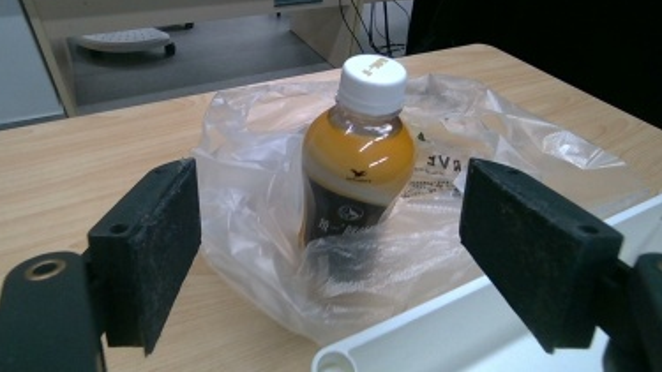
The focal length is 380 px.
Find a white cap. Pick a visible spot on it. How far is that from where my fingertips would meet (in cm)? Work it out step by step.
Where the fingertips would meet: pixel (322, 186), depth ≈ 11.4 cm
White cap: pixel (373, 76), depth ≈ 16.8 cm
Forward = object depth - fingertip depth = 16.8 - 11.4 = 5.4 cm
Right of the fingertips ≈ 2.7 cm
Down from the fingertips ≈ -4.4 cm
Total distance = sqrt(forward^2 + right^2 + down^2) = sqrt(5.4^2 + 2.7^2 + (-4.4)^2) = 7.5 cm
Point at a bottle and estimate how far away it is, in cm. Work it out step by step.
Position in the image: (359, 143)
Opposite edges: (357, 231), (361, 54)
Size in pixels = sqrt((361 - 357)^2 + (231 - 54)^2) = 177 px
Physical size ≈ 9.0 cm
Depth = focal length * physical size / size in pixels = 380 * 9.0 / 177 = 19.3 cm
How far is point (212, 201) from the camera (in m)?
0.22
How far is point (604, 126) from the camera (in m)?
0.46
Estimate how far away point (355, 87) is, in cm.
17.0
